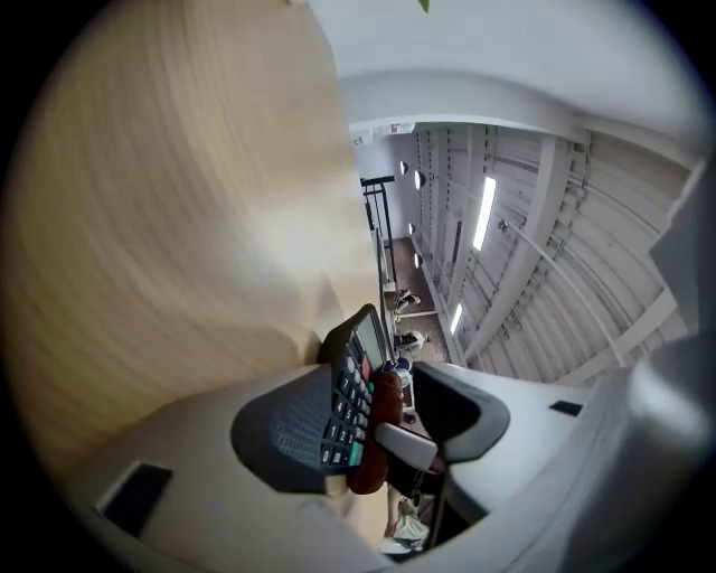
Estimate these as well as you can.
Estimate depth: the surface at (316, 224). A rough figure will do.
roughly 0.16 metres
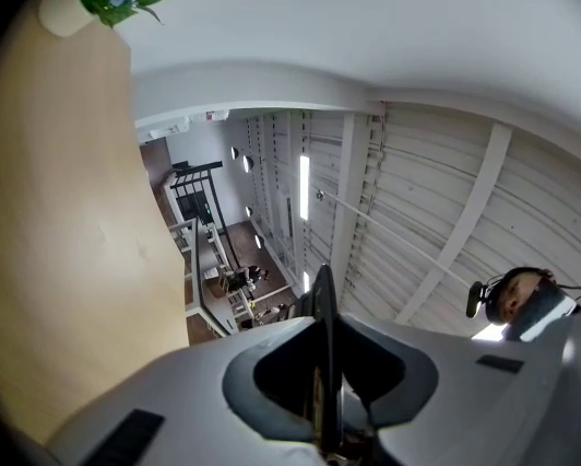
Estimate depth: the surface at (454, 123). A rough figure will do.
roughly 0.87 metres
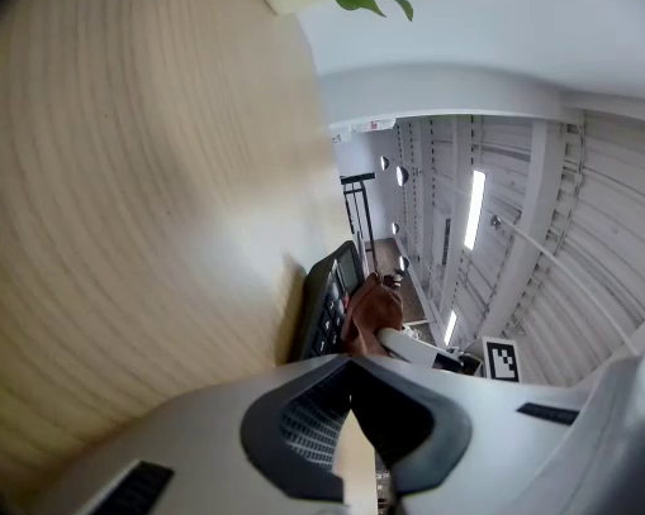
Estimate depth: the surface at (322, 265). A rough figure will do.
roughly 0.17 metres
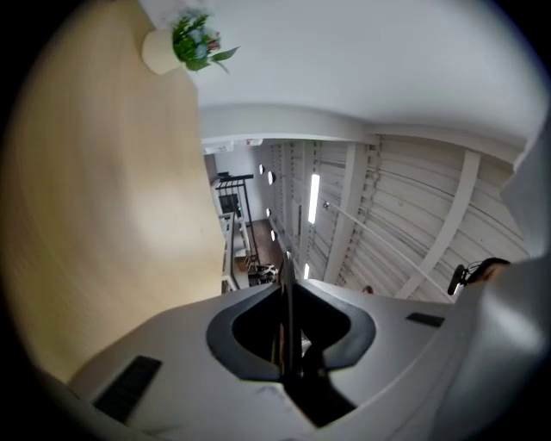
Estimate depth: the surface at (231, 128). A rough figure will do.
roughly 0.99 metres
